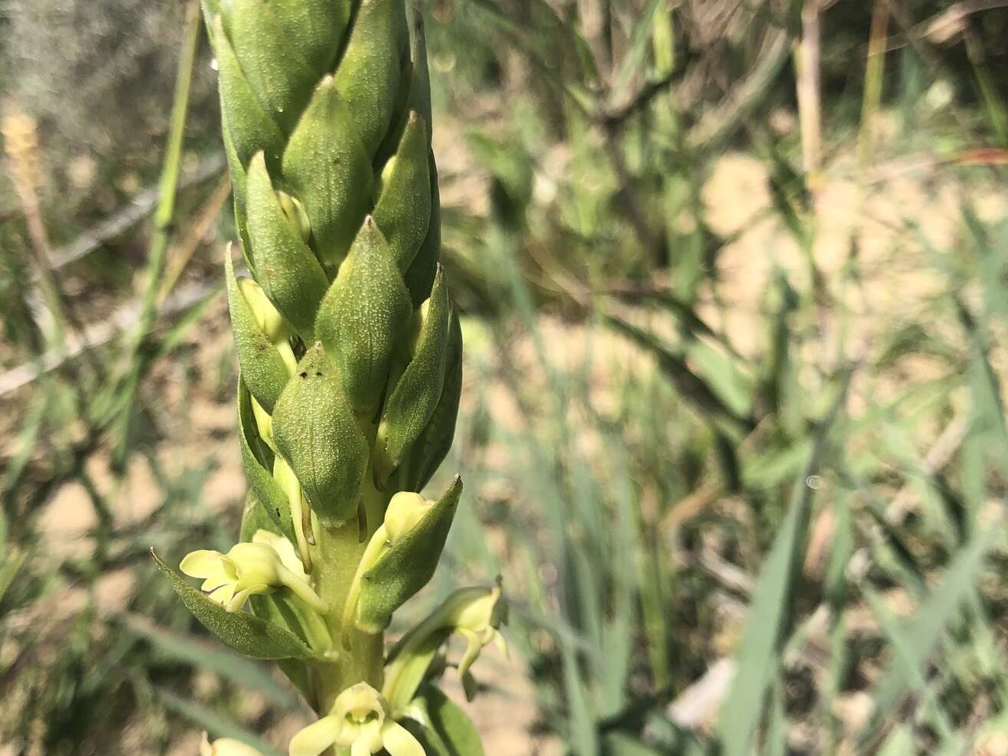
How far from the camera would you say the pale yellow flower at [251, 572] is?
Answer:
It's 16.3 centimetres away.
